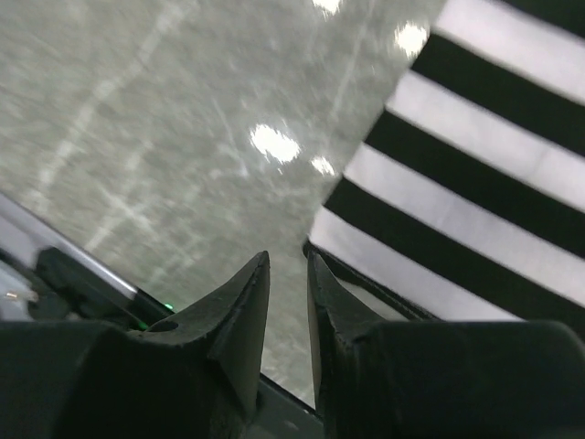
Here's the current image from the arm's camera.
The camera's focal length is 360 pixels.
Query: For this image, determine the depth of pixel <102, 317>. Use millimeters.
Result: 260 millimeters
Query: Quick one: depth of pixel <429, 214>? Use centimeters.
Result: 18.0 centimeters
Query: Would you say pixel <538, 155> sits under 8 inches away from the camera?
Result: Yep
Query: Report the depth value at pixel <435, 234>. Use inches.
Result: 7.2 inches
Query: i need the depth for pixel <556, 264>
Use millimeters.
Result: 168 millimeters
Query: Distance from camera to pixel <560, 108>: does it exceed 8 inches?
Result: Nope
